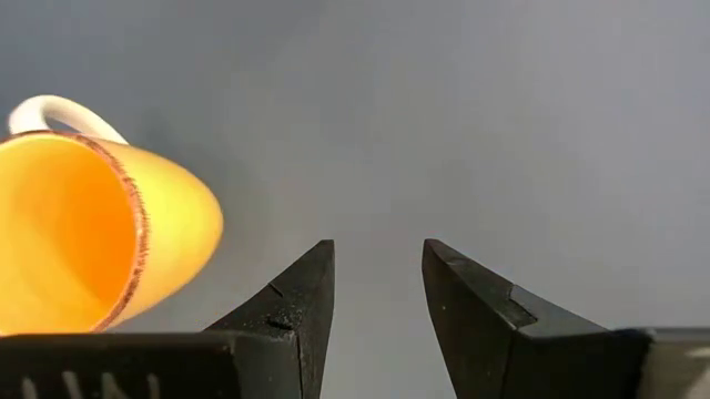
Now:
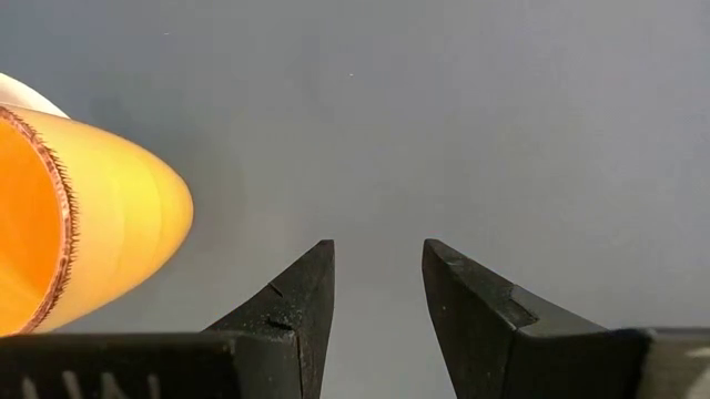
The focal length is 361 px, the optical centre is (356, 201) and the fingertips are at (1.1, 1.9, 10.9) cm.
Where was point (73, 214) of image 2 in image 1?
[146, 232]
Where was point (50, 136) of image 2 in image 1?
[129, 167]
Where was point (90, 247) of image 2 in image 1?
[155, 259]
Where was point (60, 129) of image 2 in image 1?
[133, 158]
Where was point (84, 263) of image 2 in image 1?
[150, 272]
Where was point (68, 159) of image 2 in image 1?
[142, 185]
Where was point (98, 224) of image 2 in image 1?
[162, 240]
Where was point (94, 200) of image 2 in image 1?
[160, 220]
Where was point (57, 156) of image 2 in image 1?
[135, 184]
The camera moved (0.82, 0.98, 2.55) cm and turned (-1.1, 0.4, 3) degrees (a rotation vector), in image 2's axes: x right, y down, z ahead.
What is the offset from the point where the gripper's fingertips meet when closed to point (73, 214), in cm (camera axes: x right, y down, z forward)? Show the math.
Same point in image 1: (146, 232)
Lens distortion: small
With the camera's turn undone = (146, 232) rotated by (1.1, -0.4, -3) degrees = (145, 236)
Disparity in x = 145 - 73 = 72 px
Pixels from centre = 145 - 356 = -211 px
Depth = (focal length * move right - pixels from centre * move ahead) / disparity = (361 * 0.82 - (-211) * 2.55) / 72 = (296.02 - (-538.05)) / 72 = 834.07 / 72 = 11.6 cm
Right of the camera = (x - centre x) * depth / focal length = (73 - 356) * 11.6 / 361 = -9.1 cm
Down from the camera = (y - centre y) * depth / focal length = (214 - 201) * 11.6 / 361 = 0.4 cm
From the fingertips = (right, down, depth) - fingertips = (-9.1, 0.4, 11.6) - (1.1, 1.9, 10.9) = (-10.2, -1.5, 0.7) cm
If I closed now, would that point be between the fingertips? no
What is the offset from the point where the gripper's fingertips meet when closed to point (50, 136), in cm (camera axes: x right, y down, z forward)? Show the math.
Same point in image 1: (129, 167)
Lens distortion: small
With the camera's turn undone = (129, 167) rotated by (1.1, -0.4, -3) degrees = (123, 172)
Disparity in x = 123 - 50 = 73 px
Pixels from centre = 123 - 356 = -233 px
Depth = (focal length * move right - pixels from centre * move ahead) / disparity = (361 * 0.82 - (-233) * 2.55) / 73 = (296.02 - (-594.15)) / 73 = 890.17 / 73 = 12.2 cm
Right of the camera: about -10.5 cm
Down from the camera: about -2.2 cm
From the fingertips = (right, down, depth) - fingertips = (-10.5, -2.2, 12.2) - (1.1, 1.9, 10.9) = (-11.6, -4.1, 1.3) cm
If I closed now, would that point be between the fingertips? no
